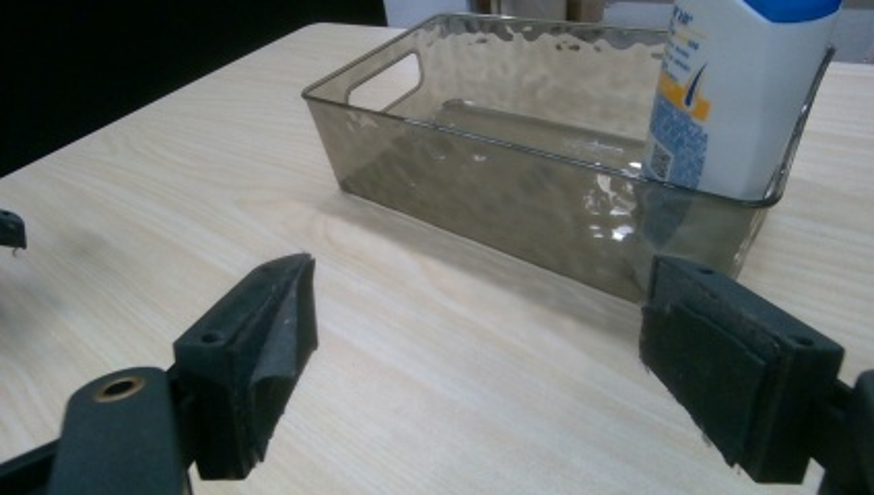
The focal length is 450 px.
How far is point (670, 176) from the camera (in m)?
0.178
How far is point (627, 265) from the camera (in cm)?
20.8
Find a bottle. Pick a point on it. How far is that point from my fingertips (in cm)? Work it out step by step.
Where the fingertips would meet: pixel (471, 273), depth ≈ 11.2 cm
Bottle: pixel (747, 46), depth ≈ 13.2 cm
Ahead = object depth - fingertip depth = 13.2 - 11.2 = 2.0 cm
Right of the fingertips ≈ 8.3 cm
Down from the fingertips ≈ -6.6 cm
Distance = √(ahead² + right² + down²) = √(2.0² + 8.3² + (-6.6)²) = 10.8 cm
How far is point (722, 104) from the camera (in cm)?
14.6
